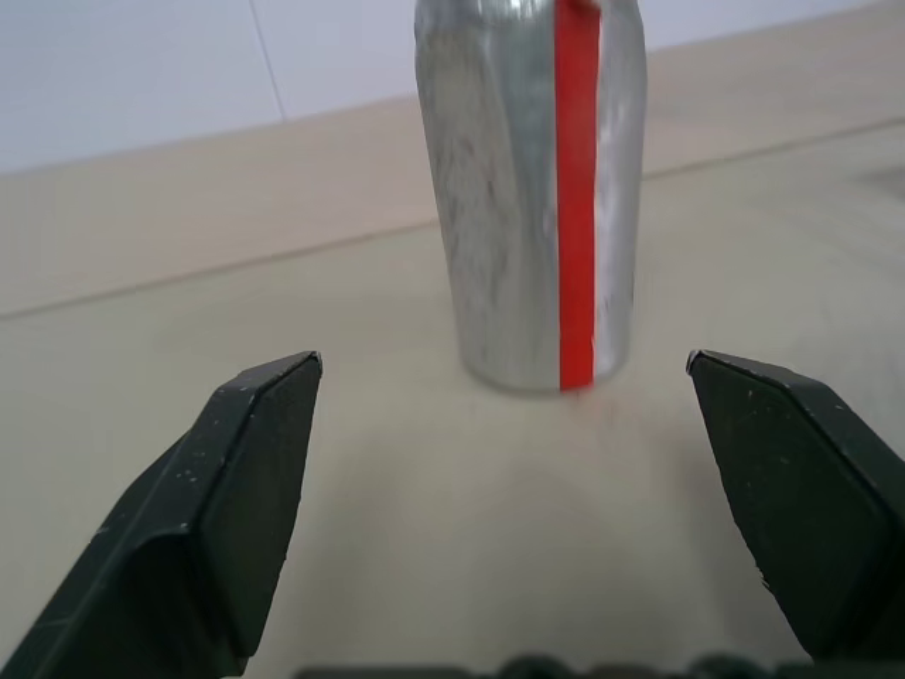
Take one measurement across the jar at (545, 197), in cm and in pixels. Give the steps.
Actual size ≈ 5.3 cm
Endpoints: (436, 197), (638, 197)
Size in the image = 638 - 436 = 202 px
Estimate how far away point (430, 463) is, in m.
0.140
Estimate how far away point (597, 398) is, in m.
0.153
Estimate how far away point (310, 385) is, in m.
0.099
